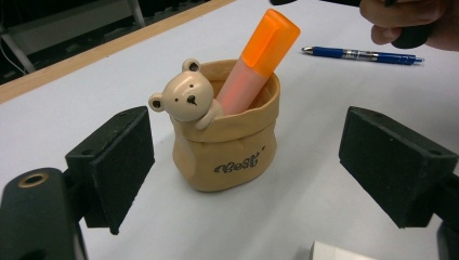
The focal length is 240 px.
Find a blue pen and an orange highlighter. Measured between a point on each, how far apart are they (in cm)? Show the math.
Blue pen: at (340, 53), depth ≈ 31.7 cm
Orange highlighter: at (276, 33), depth ≈ 14.2 cm
Difference across the image ≈ 13.0 cm
Depth difference = 31.7 − 14.2 = 17.5 cm
Distance = √(difference across the image² + depth difference²) = √(13.0² + 17.5²) = 21.8 cm
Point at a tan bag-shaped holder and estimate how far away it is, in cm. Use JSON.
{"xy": [223, 154], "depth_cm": 15.7}
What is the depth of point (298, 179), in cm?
19.6
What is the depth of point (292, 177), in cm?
19.8
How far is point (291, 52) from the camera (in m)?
0.342
